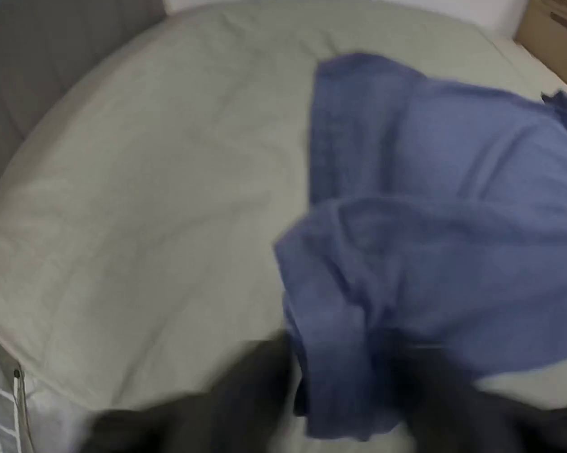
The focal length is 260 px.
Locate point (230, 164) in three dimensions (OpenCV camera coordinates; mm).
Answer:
(-46, -51, 210)

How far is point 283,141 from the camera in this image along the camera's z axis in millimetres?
218

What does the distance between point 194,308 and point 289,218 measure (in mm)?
85

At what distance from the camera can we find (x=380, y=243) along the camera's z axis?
0.16 meters

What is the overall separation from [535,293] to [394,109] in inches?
8.64

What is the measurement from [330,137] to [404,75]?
0.17 m

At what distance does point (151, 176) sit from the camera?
0.22m

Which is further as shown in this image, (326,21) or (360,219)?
(326,21)

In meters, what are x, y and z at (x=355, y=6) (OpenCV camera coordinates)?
(0.169, -0.652, 0.553)

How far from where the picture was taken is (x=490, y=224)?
155 mm

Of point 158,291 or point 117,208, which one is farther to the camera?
point 117,208

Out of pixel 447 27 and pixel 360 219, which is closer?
pixel 360 219

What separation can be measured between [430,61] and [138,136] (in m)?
0.43

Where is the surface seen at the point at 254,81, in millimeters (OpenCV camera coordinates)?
(-43, -176, 285)

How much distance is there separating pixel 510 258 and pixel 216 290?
216mm

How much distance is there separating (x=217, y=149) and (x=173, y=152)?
47 millimetres

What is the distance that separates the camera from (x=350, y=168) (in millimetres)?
189

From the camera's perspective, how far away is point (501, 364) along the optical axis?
0.360 feet

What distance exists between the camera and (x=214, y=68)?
1.065 feet

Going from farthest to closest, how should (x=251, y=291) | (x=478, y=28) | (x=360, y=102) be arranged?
(x=478, y=28), (x=360, y=102), (x=251, y=291)

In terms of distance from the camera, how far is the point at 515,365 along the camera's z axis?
0.347 ft

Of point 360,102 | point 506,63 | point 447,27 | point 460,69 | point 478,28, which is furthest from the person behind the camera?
point 478,28

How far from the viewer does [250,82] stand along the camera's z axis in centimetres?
28.5
